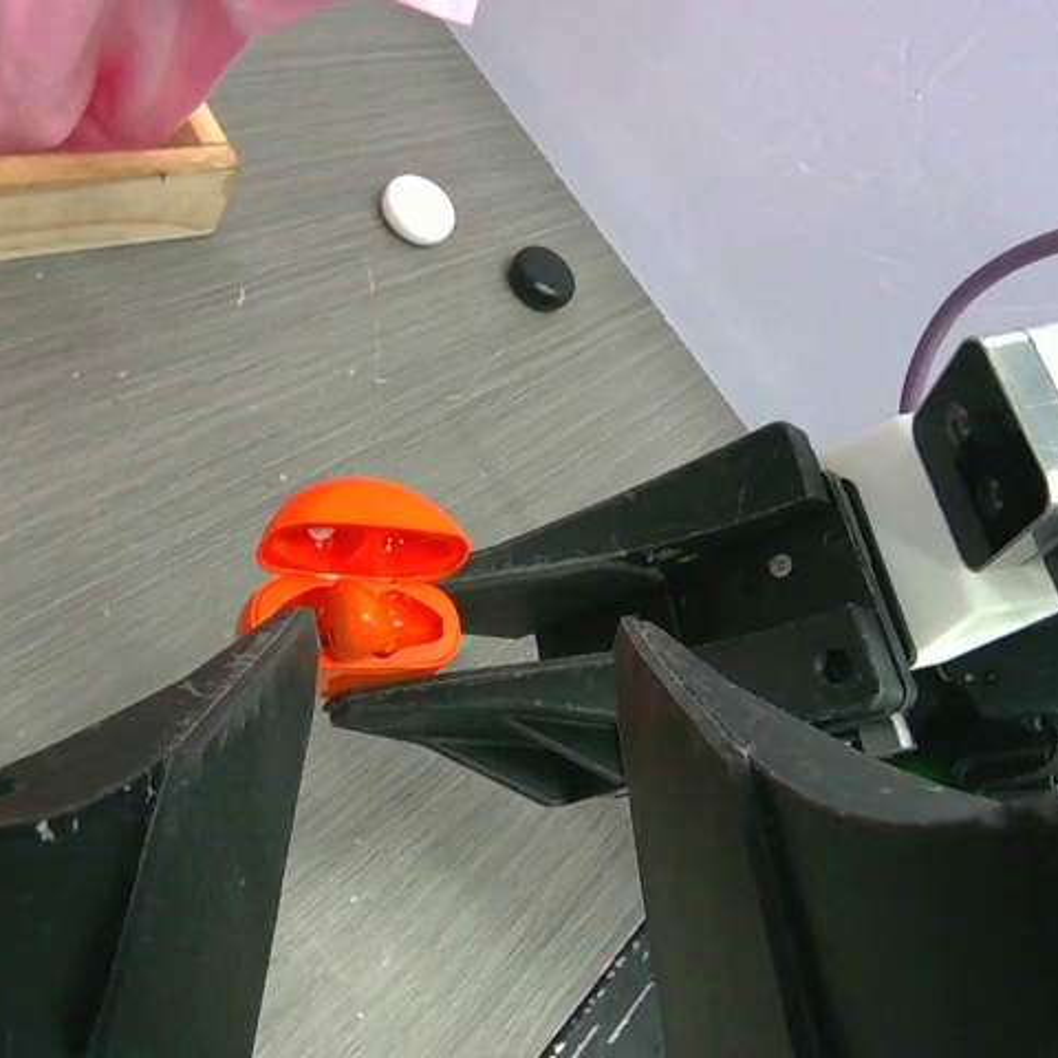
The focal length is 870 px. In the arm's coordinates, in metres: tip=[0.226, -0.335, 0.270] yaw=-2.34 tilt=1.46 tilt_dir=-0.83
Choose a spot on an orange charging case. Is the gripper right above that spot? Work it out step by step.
Orange charging case: pixel (358, 549)
Where the gripper would land: (147, 873)
Offset right in the picture ≈ -0.007 m (measured in the arm's xy plane; from this camera angle, the point appears right of the landing spot)
Offset up in the picture ≈ 0.031 m
Picture right, in the arm's axes = (cos(yaw), sin(yaw)) = (cos(-2.34), sin(-2.34)) = (-0.696, -0.718)
Picture up, in the arm's axes = (-sin(yaw), cos(yaw)) = (0.718, -0.696)
Move = offset right × picture right + offset up × picture up = -0.007 × (-0.696, -0.718) + 0.031 × (0.718, -0.696) = (0.027, -0.017) m
New position = tip + move = (0.226, -0.335) + (0.027, -0.017) = (0.253, -0.352) m
Distance to move = √(0.027² + (-0.017)²) = 0.032 m
Lined up (within 0.02 m)? 0.032 ≥ 0.02, so no
